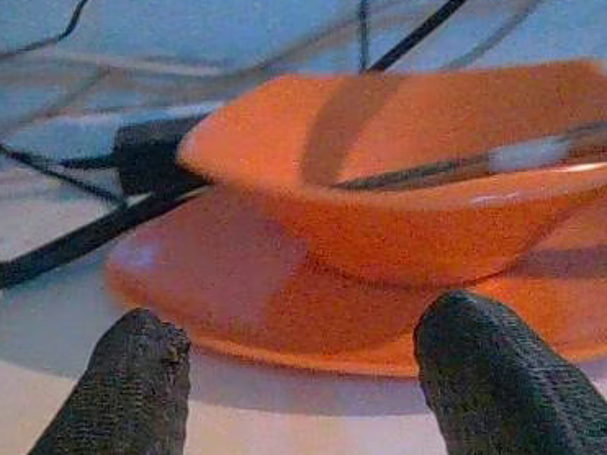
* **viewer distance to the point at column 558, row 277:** 26.1 cm.
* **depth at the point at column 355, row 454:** 17.9 cm.
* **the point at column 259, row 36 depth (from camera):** 42.5 cm.
